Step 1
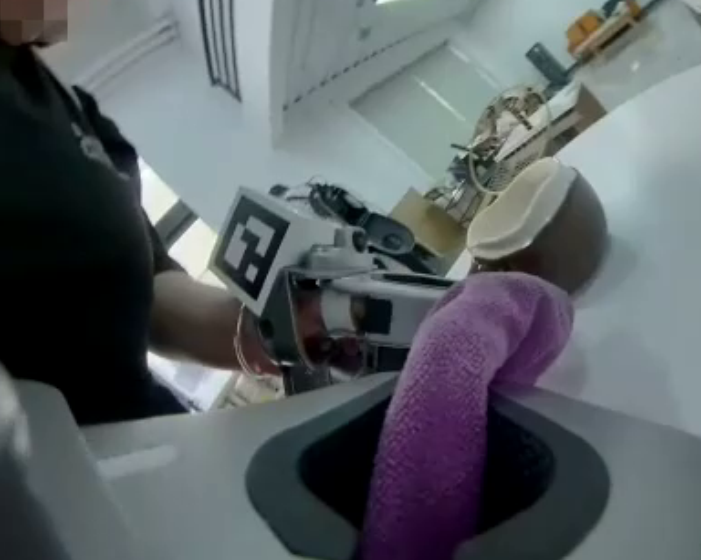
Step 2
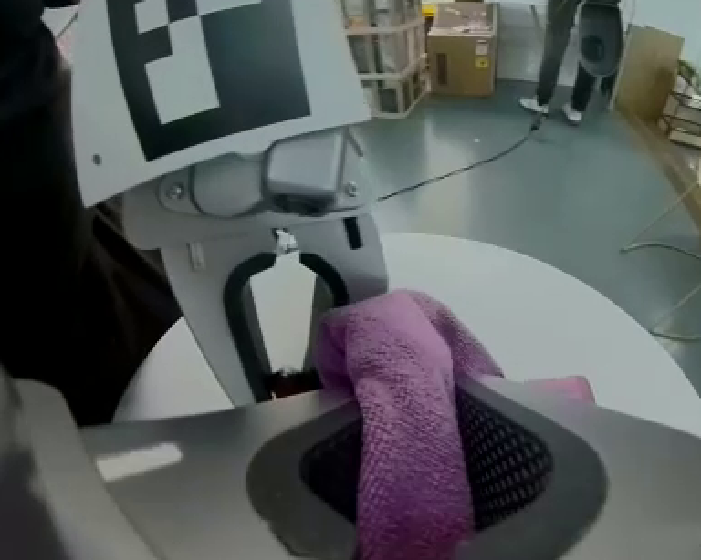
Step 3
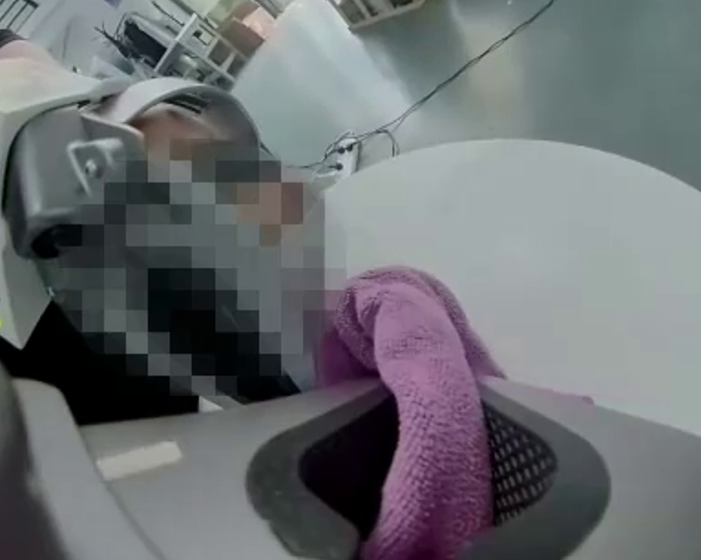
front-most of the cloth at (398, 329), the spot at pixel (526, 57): cloth at (398, 329)
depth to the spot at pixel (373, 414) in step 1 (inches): 3
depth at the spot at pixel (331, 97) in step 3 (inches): 58
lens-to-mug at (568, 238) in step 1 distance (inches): 5
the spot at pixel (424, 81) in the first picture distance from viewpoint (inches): 139
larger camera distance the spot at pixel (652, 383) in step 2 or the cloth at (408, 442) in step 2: spot at pixel (652, 383) in step 2
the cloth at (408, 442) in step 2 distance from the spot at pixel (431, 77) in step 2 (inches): 95
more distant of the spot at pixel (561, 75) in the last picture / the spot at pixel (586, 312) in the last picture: spot at pixel (561, 75) in the last picture
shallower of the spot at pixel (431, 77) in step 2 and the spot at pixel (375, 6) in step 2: spot at pixel (375, 6) in step 2
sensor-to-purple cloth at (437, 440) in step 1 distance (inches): 3
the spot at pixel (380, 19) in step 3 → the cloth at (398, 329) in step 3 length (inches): 83
